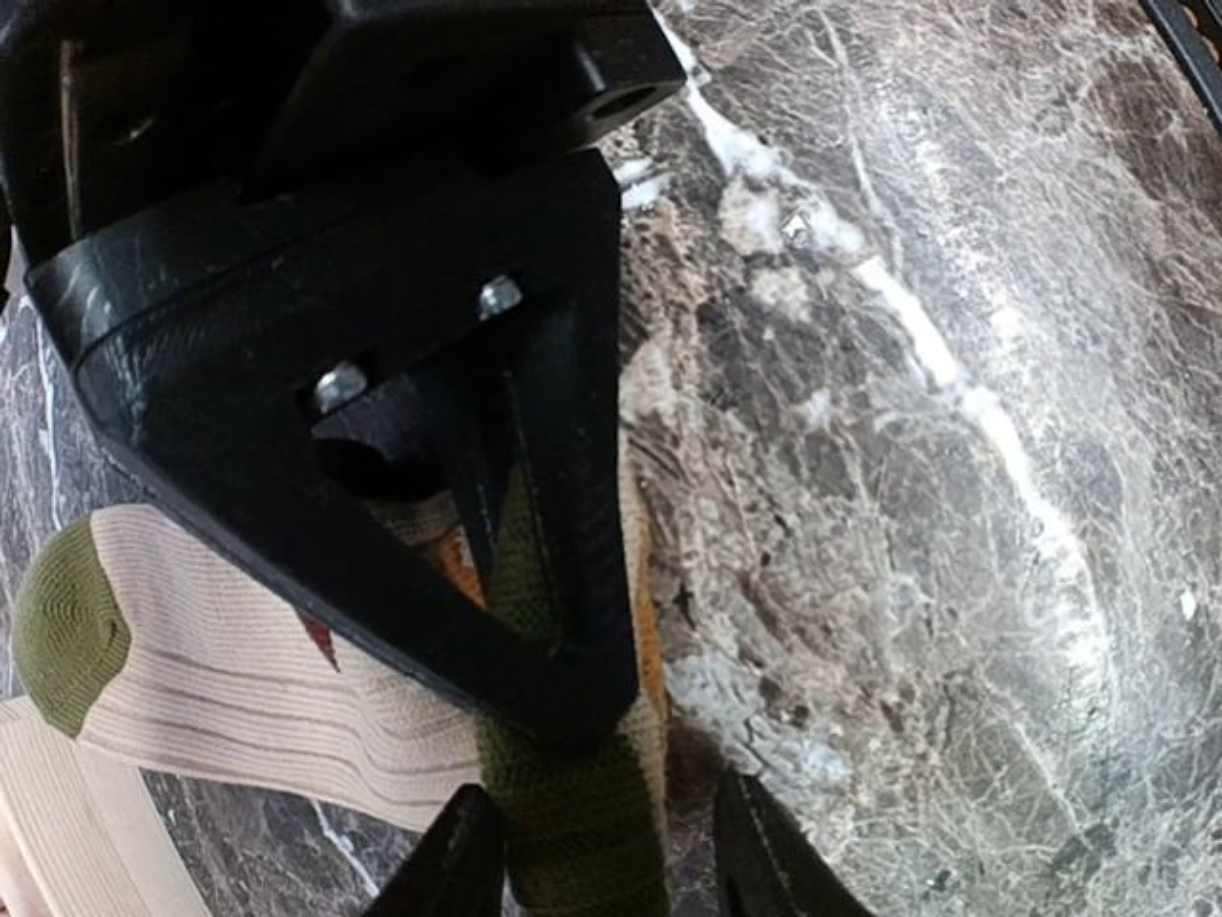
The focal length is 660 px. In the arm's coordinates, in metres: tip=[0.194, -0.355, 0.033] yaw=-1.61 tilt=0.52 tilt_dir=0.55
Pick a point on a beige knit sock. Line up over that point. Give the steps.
Beige knit sock: pixel (86, 849)
Where the gripper would land: (611, 809)
Gap right in the picture ≈ -0.168 m
Gap up in the picture ≈ -0.063 m
Picture right, in the arm's axes = (cos(yaw), sin(yaw)) = (cos(-1.61), sin(-1.61)) = (-0.039, -0.999)
Picture up, in the arm's axes = (-sin(yaw), cos(yaw)) = (0.999, -0.039)
Move = gap right · picture right + gap up · picture up = -0.168 · (-0.039, -0.999) + (-0.063) · (0.999, -0.039) = (-0.056, 0.170) m
Target = tip + move = (0.194, -0.355) + (-0.056, 0.170) = (0.138, -0.185) m
Distance to move = √((-0.056)² + 0.170²) = 0.179 m
Already lined up (within 0.02 m)? 0.179 ≥ 0.02, so no
